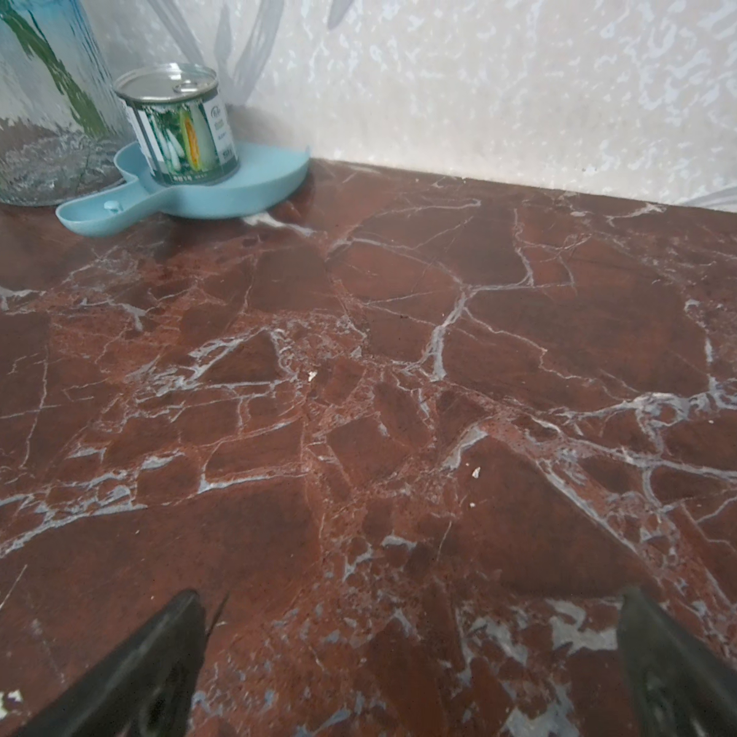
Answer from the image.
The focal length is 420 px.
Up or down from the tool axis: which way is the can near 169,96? up
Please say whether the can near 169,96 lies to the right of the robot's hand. no
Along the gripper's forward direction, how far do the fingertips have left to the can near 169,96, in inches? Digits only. 11.5
